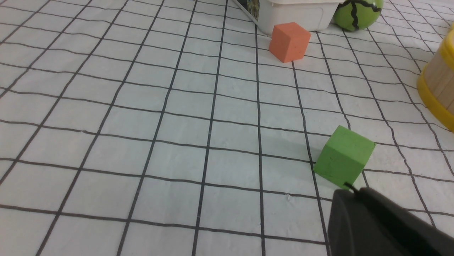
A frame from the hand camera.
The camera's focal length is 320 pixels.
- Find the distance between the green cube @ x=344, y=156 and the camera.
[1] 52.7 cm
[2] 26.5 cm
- 2
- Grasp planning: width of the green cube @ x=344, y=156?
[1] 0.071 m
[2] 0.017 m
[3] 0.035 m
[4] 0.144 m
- 3
